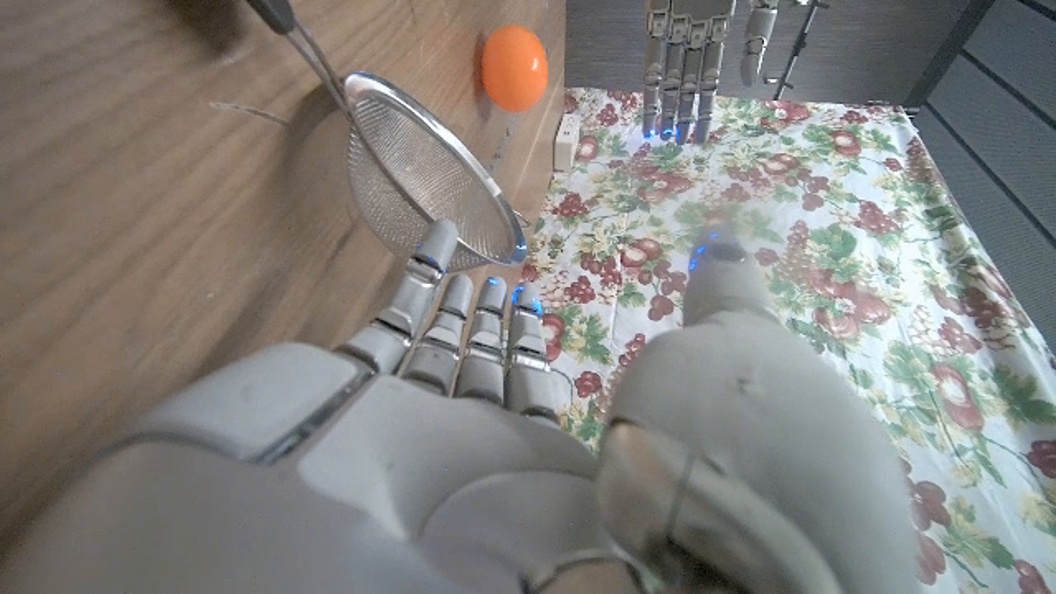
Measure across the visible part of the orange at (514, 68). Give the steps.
Actual size ≈ 6.8 cm
Edge pixels: (482, 68), (546, 68)
Apparent size = 546 - 482 = 64 px
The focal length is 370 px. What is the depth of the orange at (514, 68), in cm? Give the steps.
Depth = focal length · actual size / apparent size = 370 · 6.8 / 64 = 39.3 cm
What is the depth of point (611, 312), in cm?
66.1
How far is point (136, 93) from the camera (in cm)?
12.5
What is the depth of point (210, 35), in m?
0.14
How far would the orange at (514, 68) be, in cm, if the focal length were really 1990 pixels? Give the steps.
Depth = focal length · actual size / apparent size = 1990 · 6.8 / 64 = 211.4 cm
